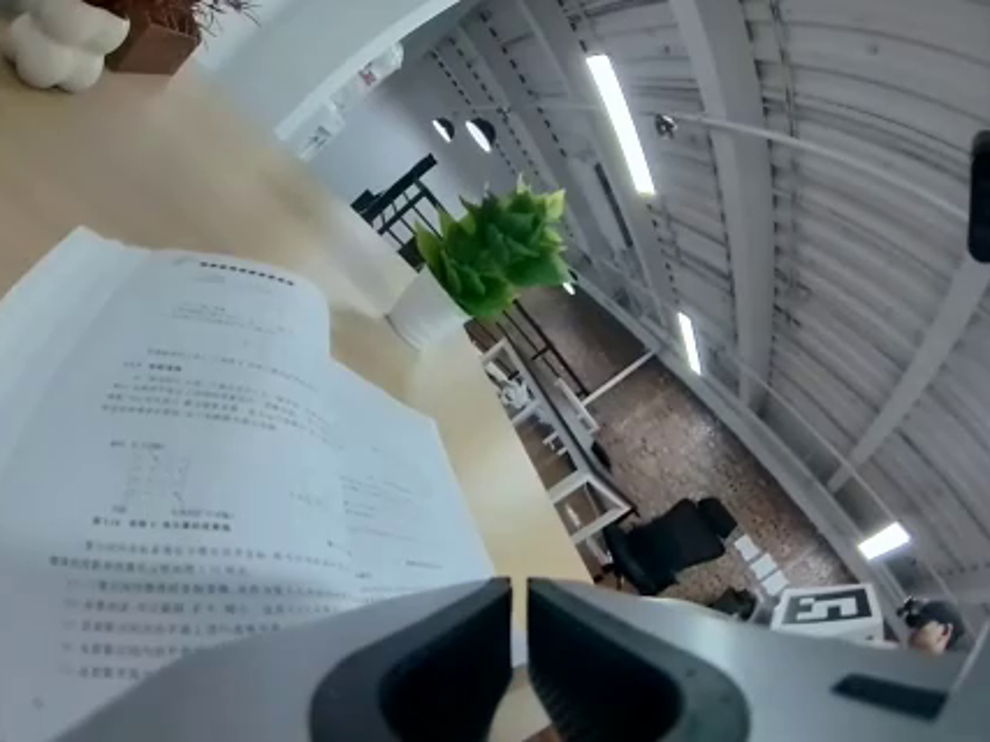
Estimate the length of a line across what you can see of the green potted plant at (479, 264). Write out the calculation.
Real size ≈ 14.6 cm
Opposite edges: (458, 219), (501, 309)
Size in pixels = sqrt((501 - 458)^2 + (309 - 219)^2) = 100 px
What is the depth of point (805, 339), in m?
2.727
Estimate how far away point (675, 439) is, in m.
4.237
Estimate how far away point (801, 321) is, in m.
2.649
